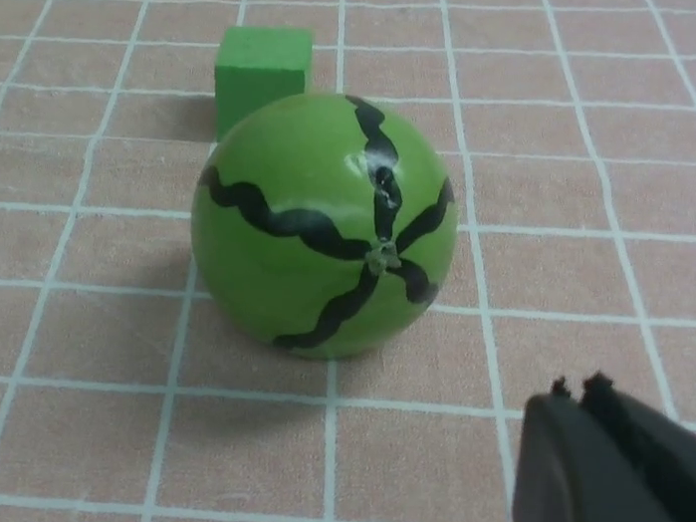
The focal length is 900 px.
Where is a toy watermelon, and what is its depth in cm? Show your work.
Position in the image: (324, 197)
Edges: (202, 174), (446, 274)
Size in pixels = √((446 - 202)² + (274 - 174)²) = 264 px
True size ≈ 7.4 cm
Distance from the camera = focal length × true size / size in pixels = 900 × 7.4 / 264 = 25.2 cm
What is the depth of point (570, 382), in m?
0.28
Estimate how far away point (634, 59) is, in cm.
40.6
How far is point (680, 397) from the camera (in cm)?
27.0
